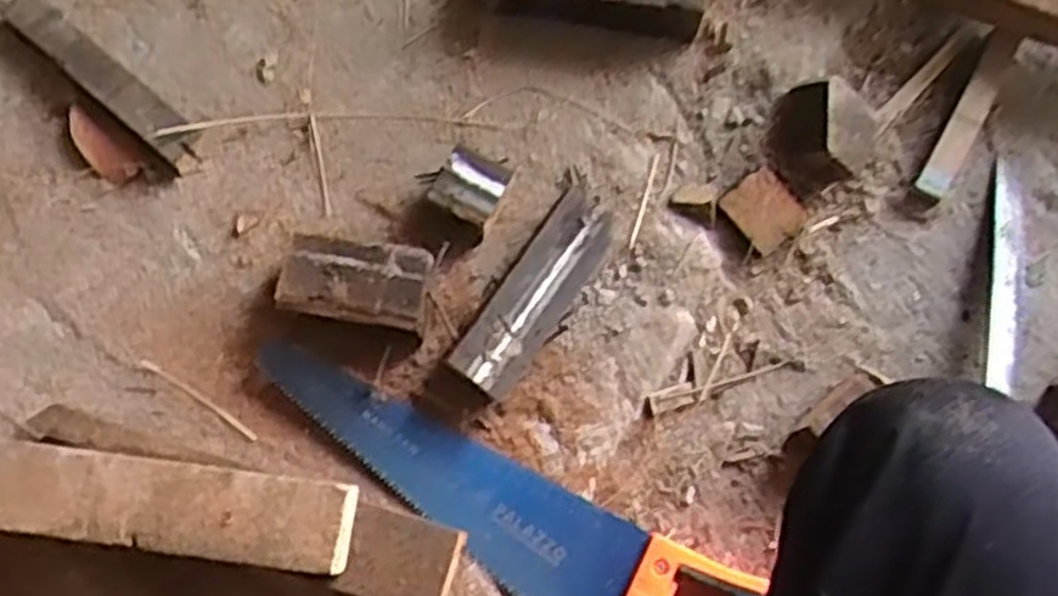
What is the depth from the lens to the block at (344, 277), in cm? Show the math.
Edge pixels: (281, 266), (424, 291)
Real size across the view ≈ 10.7 cm
Size in pixels = √((424 - 281)² + (291 - 266)²) = 145 px
Focal length ≈ 920 px
Depth = focal length · real size / size in pixels = 920 · 10.7 / 145 = 67.9 cm
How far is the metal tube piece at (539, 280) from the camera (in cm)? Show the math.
Edge pixels: (597, 205), (472, 383)
Real size across the view ≈ 16.0 cm
Size in pixels = √((597 - 472)² + (383 - 205)²) = 218 px
Depth = focal length · real size / size in pixels = 920 · 16.0 / 218 = 67.5 cm
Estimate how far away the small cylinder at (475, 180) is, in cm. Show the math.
Edge pixels: (436, 173), (500, 203)
Real size across the view ≈ 5.3 cm
Size in pixels = √((500 - 436)² + (203 - 173)²) = 71 px
Depth = focal length · real size / size in pixels = 920 · 5.3 / 71 = 68.7 cm
